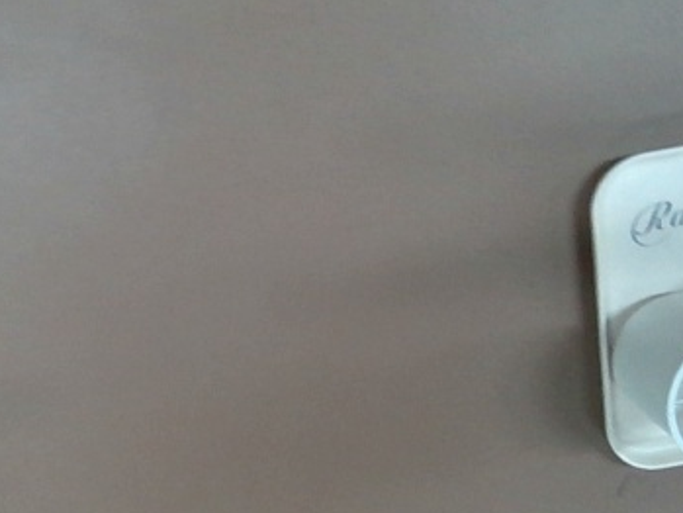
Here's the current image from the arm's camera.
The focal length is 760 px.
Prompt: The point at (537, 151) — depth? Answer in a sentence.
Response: Looking through the camera, the point at (537, 151) is about 512 mm away.

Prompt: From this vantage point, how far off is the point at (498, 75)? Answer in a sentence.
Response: The range from the camera to the point at (498, 75) is 499 mm.

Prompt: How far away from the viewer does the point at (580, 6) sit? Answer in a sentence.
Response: The distance between the lens and the point at (580, 6) is 497 mm.

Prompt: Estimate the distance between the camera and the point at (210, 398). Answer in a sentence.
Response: From where the picture was taken, the point at (210, 398) is about 519 mm away.

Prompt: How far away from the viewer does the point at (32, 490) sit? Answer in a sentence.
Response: From the viewpoint of this photo, the point at (32, 490) is 518 mm away.

